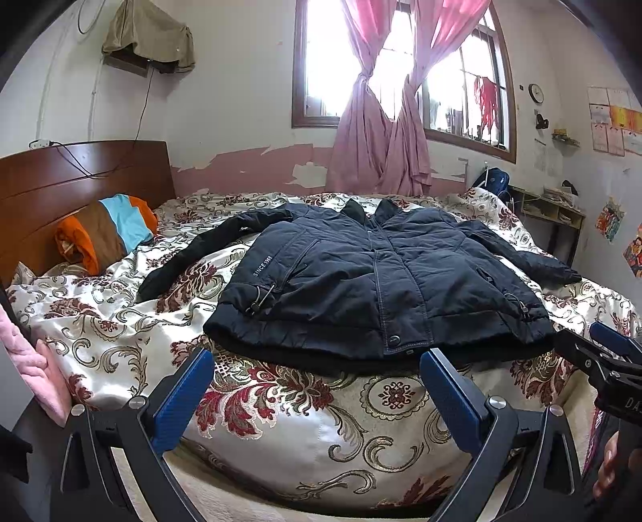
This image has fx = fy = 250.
How far is the striped pillow at <108, 233> to the spot at <163, 304>? Round it. Answer in a sentence.
=> The distance is about 52 centimetres.
If you measured from the camera, would the spot at <238, 233> or the spot at <169, 329> be closer? Answer in a sentence.
=> The spot at <169, 329> is nearer the lens.
How far does the camera sit from the spot at <378, 112>? Round it. Tell me briefly.
=> 128 centimetres from the camera.
Given the striped pillow at <108, 233> and the spot at <462, 184>, return the one closer to the camera. Answer in a sentence.
=> The closer one is the striped pillow at <108, 233>.
whats closer to the camera the spot at <340, 141> or the spot at <163, 304>
Tell me briefly.
=> The spot at <163, 304>, it seems.
